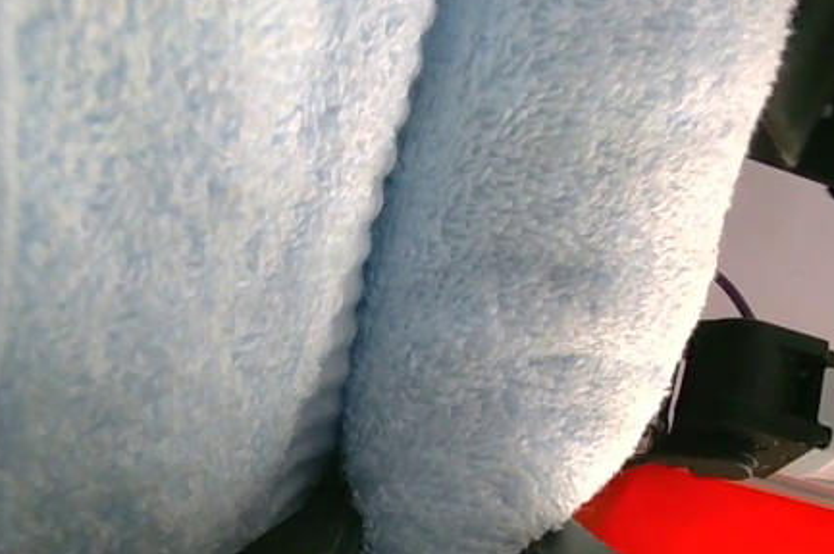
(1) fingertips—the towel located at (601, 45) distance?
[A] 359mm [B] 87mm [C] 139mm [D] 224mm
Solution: B
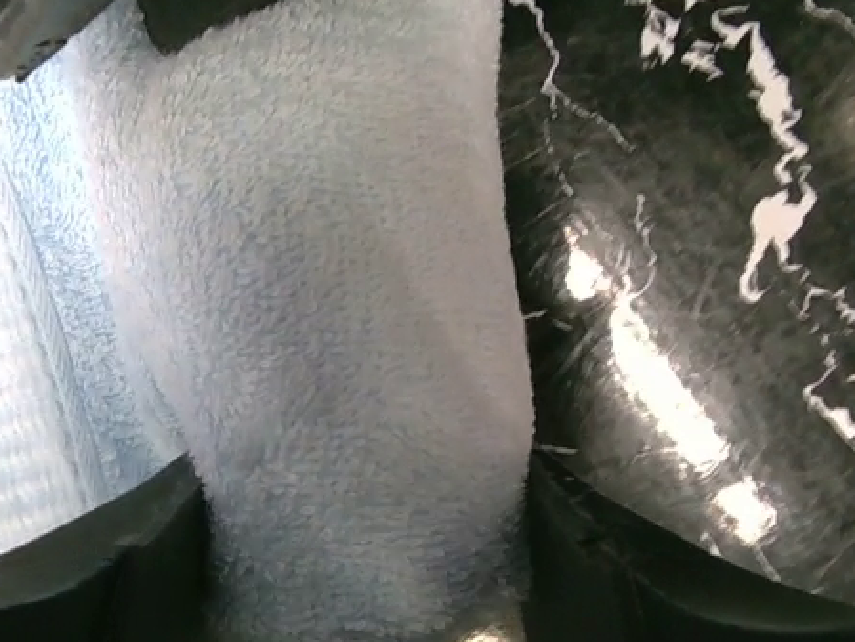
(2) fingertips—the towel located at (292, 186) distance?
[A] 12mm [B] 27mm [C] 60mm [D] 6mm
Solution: C
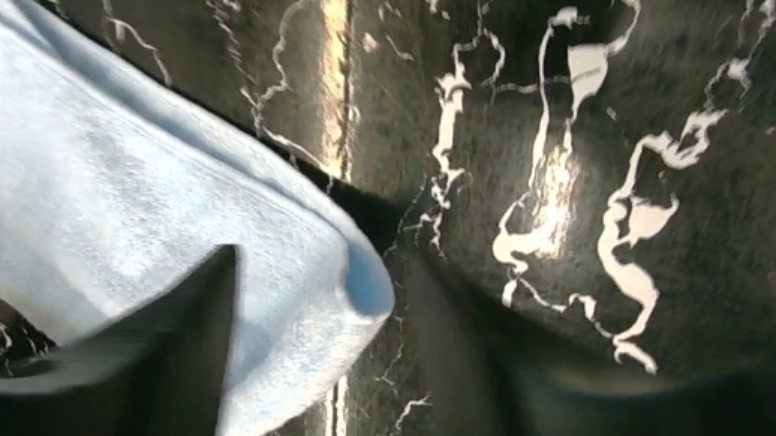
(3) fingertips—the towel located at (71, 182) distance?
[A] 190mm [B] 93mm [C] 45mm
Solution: A
